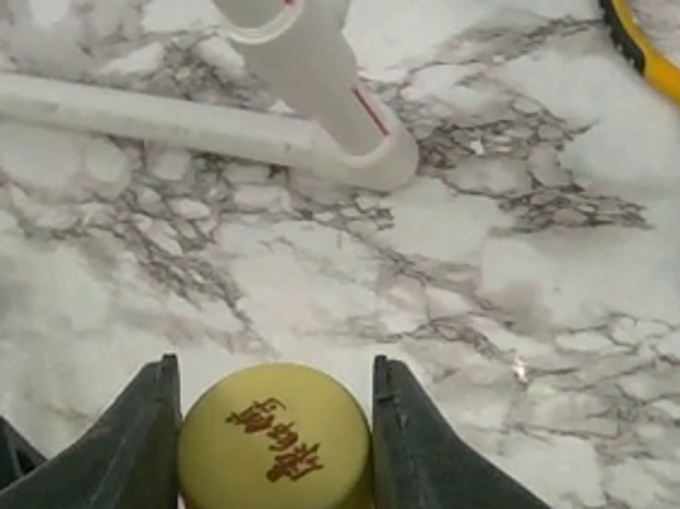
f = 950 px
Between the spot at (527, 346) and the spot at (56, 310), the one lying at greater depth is the spot at (56, 310).
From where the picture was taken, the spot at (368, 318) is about 47 cm away.
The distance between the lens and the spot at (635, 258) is 43 cm.
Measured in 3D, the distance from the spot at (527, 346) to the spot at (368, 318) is 8 cm.
